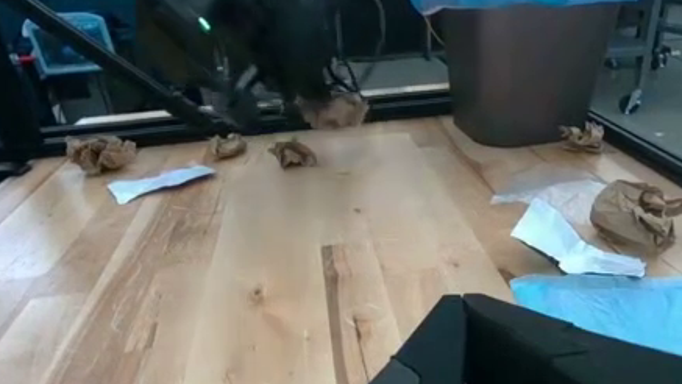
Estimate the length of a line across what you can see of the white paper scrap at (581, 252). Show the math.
Real size ≈ 8.6 cm
Edges: (524, 217), (615, 274)
Size in the image = √((615 - 524)² + (274 - 217)²) = 107 px
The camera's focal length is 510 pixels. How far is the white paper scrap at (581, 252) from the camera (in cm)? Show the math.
Depth = focal length × real size / size in the image = 510 × 8.6 / 107 = 41.0 cm
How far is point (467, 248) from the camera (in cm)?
42.6
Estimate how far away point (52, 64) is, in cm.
226.6
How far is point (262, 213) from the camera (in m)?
0.497
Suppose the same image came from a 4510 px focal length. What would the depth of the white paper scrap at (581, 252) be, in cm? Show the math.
Depth = focal length × real size / size in the image = 4510 × 8.6 / 107 = 362.5 cm
